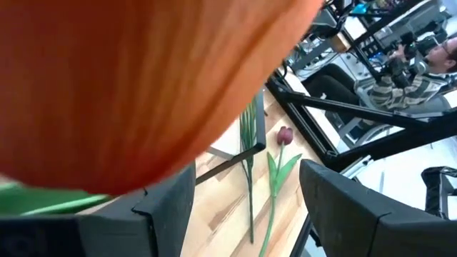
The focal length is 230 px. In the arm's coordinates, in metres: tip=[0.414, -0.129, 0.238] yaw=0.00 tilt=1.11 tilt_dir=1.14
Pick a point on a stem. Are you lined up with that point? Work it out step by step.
Stem: pixel (273, 198)
Going straight down, the gripper lands at: (108, 237)
Error right in the image ≈ 0.272 m
Error up in the image ≈ 0.097 m
Image right, in the arm's axes = (cos(yaw), sin(yaw)) = (cos(0.00), sin(0.00)) = (1.000, 0.000)
Image up, in the arm's axes = (-sin(yaw), cos(yaw)) = (0.000, 1.000)
Move = error right × image right + error up × image up = 0.272 × (1.000, 0.000) + 0.097 × (0.000, 1.000) = (0.272, 0.097) m
New position = tip + move = (0.414, -0.129) + (0.272, 0.097) = (0.686, -0.032) m
Distance to move = √(0.272² + 0.097²) = 0.289 m
Lined up (within 0.02 m)? 0.289 ≥ 0.02, so no
